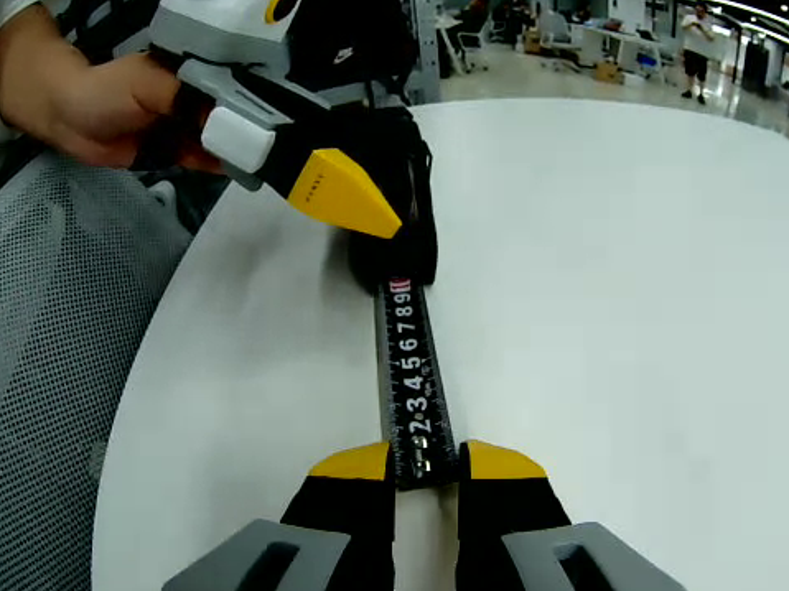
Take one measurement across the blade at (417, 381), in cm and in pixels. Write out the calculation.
True size ≈ 2.5 cm
Opposite edges: (383, 389), (441, 377)
Size in the image = √((441 − 383)² + (389 − 377)²) = 59 px
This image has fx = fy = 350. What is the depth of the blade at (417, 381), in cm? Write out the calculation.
Distance = focal length × true size ÷ size in the image = 350 × 2.5 ÷ 59 = 14.8 cm
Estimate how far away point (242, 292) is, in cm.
21.7
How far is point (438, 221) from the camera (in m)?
0.26
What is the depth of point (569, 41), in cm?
369.6
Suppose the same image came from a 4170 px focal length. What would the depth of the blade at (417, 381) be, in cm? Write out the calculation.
Distance = focal length × true size ÷ size in the image = 4170 × 2.5 ÷ 59 = 176.7 cm
